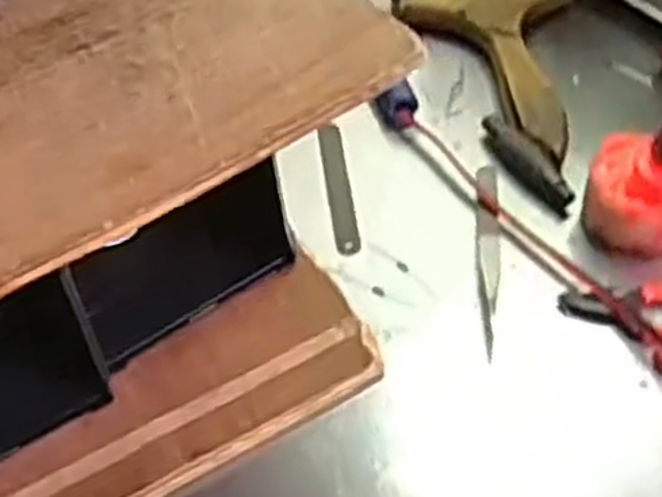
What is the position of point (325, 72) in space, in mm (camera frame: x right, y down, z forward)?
(-2, -56, 323)

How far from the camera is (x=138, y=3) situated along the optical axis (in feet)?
1.18

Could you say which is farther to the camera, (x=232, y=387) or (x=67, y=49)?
(x=232, y=387)

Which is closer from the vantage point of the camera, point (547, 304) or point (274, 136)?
point (274, 136)

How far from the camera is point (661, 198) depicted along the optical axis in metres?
0.44

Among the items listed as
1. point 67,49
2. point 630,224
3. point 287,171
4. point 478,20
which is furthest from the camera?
point 478,20

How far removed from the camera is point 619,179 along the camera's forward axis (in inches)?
17.69

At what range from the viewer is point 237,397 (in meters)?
0.41

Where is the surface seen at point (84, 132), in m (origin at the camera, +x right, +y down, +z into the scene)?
(-0.077, -0.036, 0.314)

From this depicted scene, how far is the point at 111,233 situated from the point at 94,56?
8.0cm

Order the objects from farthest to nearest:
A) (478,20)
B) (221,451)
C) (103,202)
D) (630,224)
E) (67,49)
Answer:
(478,20)
(630,224)
(221,451)
(67,49)
(103,202)

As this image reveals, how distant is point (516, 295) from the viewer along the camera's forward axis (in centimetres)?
44.7

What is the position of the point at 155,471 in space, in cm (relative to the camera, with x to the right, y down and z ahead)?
(-6.9, 8.7, 39.3)

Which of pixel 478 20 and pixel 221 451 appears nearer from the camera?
pixel 221 451

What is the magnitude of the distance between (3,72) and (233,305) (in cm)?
15.3

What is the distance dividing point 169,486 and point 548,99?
0.27m

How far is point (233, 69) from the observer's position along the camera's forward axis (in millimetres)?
330

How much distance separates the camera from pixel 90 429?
40.6 cm

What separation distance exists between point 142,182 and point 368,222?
0.664ft

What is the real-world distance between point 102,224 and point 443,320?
19.6cm

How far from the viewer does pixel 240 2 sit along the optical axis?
0.35 metres

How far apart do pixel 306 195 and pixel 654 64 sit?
0.21m

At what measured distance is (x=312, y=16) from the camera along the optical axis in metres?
0.35
